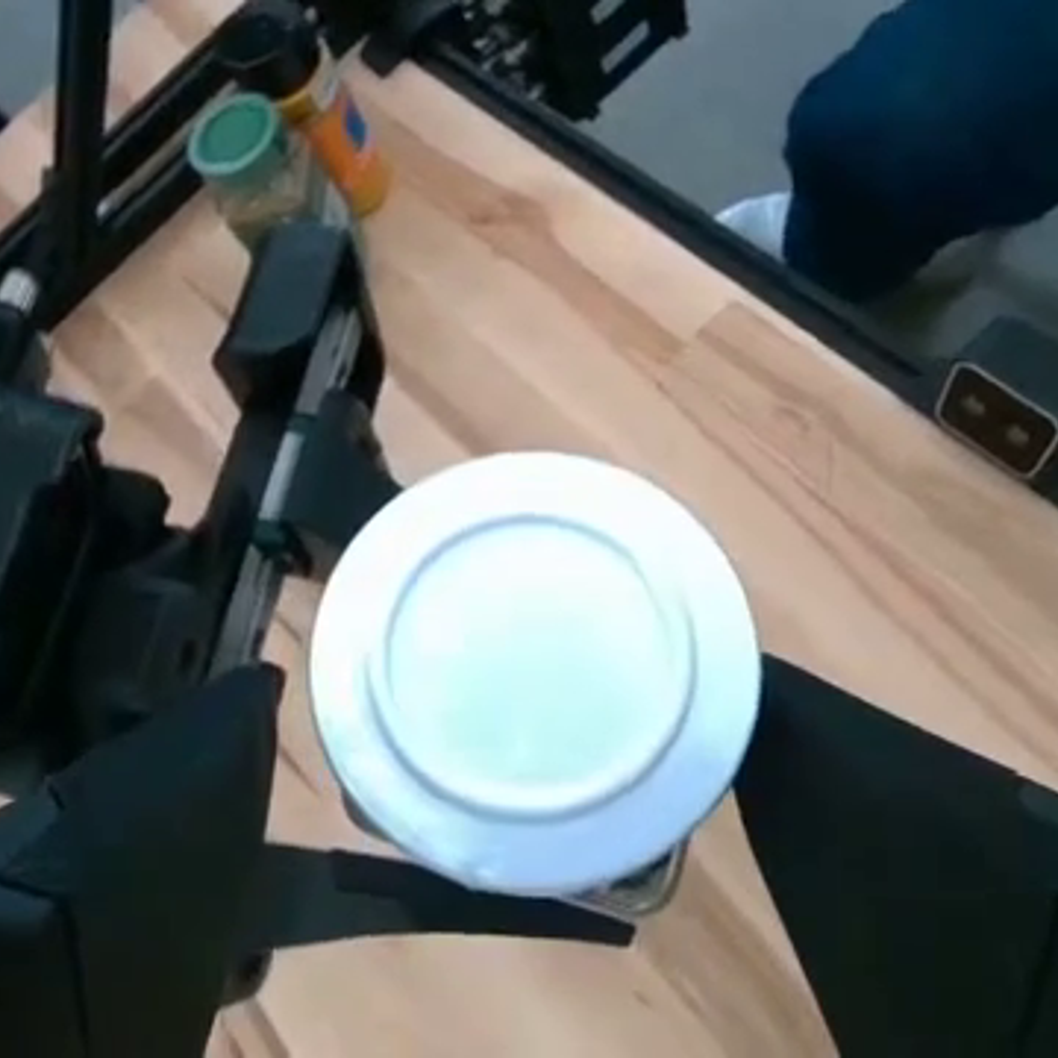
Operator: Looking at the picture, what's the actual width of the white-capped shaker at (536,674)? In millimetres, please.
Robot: 44 millimetres
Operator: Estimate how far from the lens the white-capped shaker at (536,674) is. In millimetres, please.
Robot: 91 millimetres
